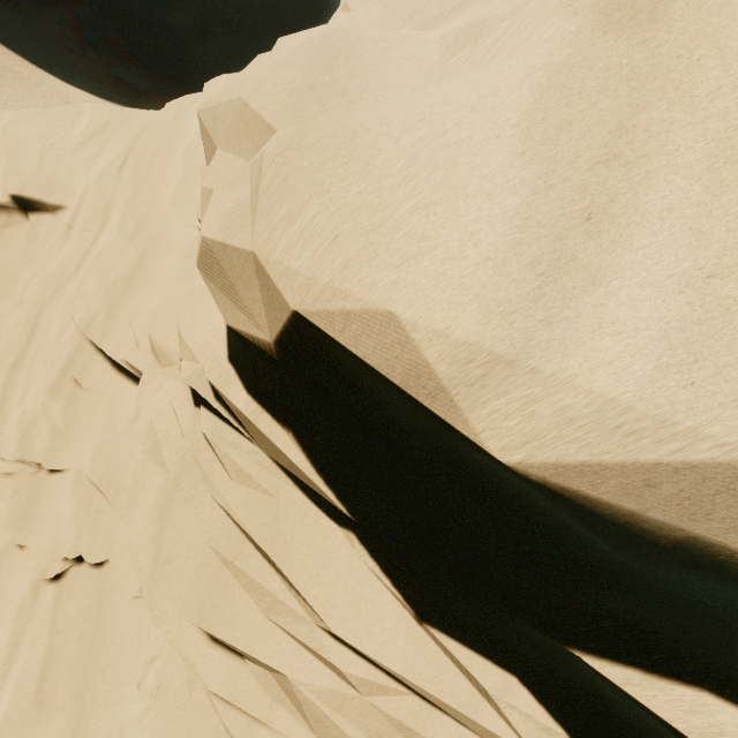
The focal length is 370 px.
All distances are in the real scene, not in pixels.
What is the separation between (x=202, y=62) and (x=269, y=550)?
4218 centimetres

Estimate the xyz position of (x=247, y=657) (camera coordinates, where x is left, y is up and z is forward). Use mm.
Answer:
(1630, -3871, 4945)

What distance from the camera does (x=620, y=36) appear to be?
1675 mm

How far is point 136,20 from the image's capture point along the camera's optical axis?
28328 mm

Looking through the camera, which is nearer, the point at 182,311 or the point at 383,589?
the point at 383,589

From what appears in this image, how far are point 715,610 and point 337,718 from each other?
4.16 meters

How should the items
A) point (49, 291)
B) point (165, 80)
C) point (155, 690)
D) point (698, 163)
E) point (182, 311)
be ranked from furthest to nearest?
point (165, 80)
point (49, 291)
point (155, 690)
point (182, 311)
point (698, 163)

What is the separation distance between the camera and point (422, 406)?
1852 mm

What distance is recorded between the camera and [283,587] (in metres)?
4.03

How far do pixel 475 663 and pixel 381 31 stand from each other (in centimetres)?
550

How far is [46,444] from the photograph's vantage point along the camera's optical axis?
8141 millimetres

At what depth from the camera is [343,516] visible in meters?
3.84

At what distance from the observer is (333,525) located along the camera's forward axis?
3.96 meters

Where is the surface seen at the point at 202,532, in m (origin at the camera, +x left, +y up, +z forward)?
(2.04, -2.00, 4.52)

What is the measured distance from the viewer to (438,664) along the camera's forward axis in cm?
354

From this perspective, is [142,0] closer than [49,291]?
No

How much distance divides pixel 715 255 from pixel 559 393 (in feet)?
2.32

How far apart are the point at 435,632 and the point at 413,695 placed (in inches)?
35.8

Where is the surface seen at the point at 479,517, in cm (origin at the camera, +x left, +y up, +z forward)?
(-72, -97, 240)

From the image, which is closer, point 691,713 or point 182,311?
point 691,713

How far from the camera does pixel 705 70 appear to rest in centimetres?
150

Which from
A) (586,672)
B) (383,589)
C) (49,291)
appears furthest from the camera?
(49,291)

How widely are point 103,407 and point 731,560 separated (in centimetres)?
963
